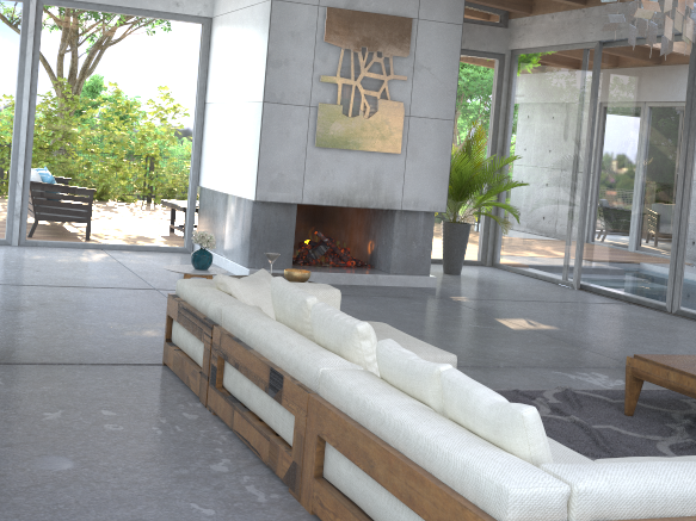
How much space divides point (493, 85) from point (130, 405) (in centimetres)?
903

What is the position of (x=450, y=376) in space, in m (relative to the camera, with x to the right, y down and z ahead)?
(0.33, 0.37, 3.46)

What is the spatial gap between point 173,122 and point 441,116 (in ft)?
10.2

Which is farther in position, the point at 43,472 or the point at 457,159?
the point at 457,159

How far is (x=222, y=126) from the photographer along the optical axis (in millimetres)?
11136

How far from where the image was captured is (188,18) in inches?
457

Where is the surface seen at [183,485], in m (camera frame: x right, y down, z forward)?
(-0.64, 0.87, 4.13)

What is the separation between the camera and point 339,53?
10.1 m

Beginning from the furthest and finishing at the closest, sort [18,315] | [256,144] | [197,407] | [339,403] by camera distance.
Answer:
[256,144] → [18,315] → [197,407] → [339,403]

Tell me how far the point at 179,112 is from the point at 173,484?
814 cm

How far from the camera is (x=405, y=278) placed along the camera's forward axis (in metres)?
10.7

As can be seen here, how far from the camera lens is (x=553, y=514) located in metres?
2.85

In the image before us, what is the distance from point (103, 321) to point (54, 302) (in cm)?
78

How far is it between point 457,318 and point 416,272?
2005mm

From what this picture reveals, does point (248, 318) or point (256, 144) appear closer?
point (248, 318)

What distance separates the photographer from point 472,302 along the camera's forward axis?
395 inches

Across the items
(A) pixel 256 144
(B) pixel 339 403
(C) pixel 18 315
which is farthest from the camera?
(A) pixel 256 144

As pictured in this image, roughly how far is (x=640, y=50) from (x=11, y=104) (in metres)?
6.66

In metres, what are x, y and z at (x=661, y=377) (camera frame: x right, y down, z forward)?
(1.64, 0.61, 5.69)

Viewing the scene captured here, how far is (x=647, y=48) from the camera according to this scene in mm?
10954

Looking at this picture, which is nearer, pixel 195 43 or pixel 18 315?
pixel 18 315

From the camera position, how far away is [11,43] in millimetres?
10971

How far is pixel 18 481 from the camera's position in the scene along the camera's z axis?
13.1 ft
